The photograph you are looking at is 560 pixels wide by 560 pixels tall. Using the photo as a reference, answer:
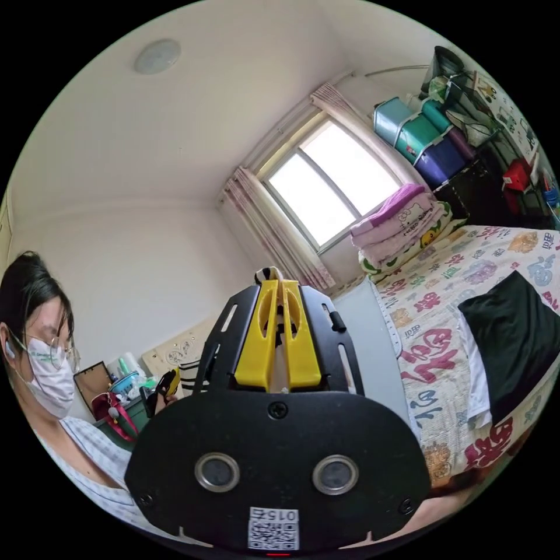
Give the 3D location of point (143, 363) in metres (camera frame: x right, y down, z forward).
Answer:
(-1.256, 0.733, 1.084)

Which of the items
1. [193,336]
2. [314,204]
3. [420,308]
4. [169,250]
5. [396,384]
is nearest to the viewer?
[396,384]

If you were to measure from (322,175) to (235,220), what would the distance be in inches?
67.27

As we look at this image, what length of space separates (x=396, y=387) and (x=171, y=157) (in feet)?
9.779

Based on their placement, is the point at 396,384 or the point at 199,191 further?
the point at 199,191

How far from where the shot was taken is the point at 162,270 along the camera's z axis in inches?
67.64

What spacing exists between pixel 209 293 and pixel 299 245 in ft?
4.658

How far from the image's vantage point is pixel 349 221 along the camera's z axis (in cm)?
224.0

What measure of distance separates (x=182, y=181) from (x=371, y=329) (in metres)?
3.011

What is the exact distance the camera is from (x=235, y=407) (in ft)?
0.145

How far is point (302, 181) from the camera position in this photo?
94.50 inches

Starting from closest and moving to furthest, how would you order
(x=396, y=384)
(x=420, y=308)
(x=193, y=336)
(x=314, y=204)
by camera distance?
(x=396, y=384), (x=420, y=308), (x=193, y=336), (x=314, y=204)

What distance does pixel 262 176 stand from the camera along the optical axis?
259.2 centimetres

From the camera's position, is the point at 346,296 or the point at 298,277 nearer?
the point at 346,296

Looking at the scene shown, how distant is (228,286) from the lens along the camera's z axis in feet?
7.588

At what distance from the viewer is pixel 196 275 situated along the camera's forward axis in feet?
6.683

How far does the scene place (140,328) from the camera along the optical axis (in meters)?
1.251

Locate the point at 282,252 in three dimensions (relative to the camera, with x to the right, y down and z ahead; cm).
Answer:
(3.6, -48.1, 249.5)

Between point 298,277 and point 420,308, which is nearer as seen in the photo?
point 420,308

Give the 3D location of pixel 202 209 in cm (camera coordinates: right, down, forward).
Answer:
(-145.9, -139.8, 271.4)

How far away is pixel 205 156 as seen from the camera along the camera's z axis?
6.118ft

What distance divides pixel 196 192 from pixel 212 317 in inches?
85.92

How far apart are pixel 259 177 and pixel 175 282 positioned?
223.1 cm
